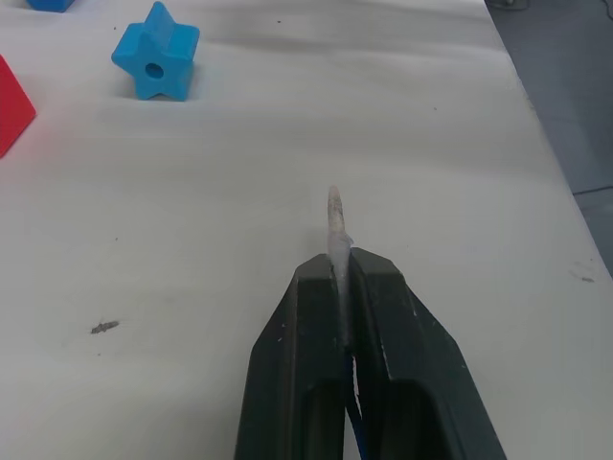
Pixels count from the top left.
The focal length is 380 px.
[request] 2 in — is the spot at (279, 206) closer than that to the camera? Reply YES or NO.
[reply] NO
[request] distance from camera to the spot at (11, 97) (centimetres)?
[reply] around 14.7 cm
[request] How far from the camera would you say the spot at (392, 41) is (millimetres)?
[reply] around 222 mm
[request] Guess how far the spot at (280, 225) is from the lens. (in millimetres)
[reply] around 132 mm
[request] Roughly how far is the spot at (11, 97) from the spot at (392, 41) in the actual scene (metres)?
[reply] around 0.193 m
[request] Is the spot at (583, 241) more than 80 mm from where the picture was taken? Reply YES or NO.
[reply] YES
